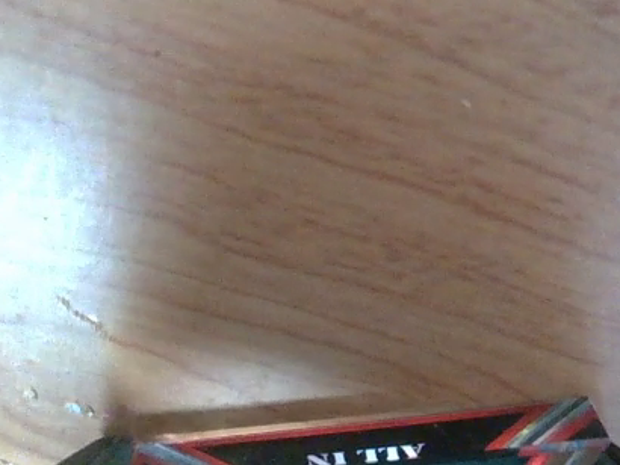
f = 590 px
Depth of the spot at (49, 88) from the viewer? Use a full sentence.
In this image, the depth of the spot at (49, 88) is roughly 0.071 m.
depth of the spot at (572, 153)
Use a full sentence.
The spot at (572, 153) sits 0.070 m from the camera.
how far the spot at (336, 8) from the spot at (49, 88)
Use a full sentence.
The spot at (49, 88) lies at a distance from the spot at (336, 8) of about 0.035 m.
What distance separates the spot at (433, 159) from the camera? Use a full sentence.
From the viewpoint of this photo, the spot at (433, 159) is 0.072 m away.
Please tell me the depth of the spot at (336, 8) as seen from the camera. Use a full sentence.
From where the picture was taken, the spot at (336, 8) is about 0.065 m away.
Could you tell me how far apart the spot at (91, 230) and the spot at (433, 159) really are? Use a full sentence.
A string stretched from the spot at (91, 230) to the spot at (433, 159) would measure 0.045 m.
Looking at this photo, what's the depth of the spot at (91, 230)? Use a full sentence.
From the lens, the spot at (91, 230) is about 0.079 m away.
